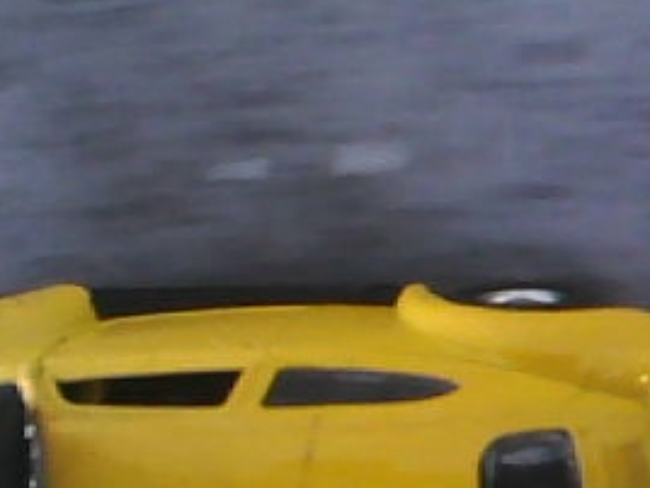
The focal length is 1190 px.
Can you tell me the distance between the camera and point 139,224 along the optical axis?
148 millimetres

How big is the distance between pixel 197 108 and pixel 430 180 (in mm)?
30

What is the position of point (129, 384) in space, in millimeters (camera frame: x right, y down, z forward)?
(-19, 13, 117)

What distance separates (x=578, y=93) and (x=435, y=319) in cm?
3.3

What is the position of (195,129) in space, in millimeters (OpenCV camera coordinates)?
(-16, -14, 145)

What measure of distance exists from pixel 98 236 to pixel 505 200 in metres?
0.051

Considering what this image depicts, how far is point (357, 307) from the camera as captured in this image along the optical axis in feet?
0.418

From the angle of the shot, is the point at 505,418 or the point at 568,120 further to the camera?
the point at 568,120

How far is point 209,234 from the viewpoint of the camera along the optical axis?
0.146 meters

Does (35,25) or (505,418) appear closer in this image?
(505,418)

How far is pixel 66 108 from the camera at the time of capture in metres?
0.148

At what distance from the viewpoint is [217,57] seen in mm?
143

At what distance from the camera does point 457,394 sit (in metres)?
0.112

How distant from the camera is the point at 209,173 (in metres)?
0.145

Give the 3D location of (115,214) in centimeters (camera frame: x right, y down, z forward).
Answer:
(-2.6, -0.4, 14.9)

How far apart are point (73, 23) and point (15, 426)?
0.183 feet

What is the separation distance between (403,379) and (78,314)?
38 mm

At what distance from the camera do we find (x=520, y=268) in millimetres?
139

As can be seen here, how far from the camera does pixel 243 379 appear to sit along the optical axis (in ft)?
0.377

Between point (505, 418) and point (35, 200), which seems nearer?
point (505, 418)
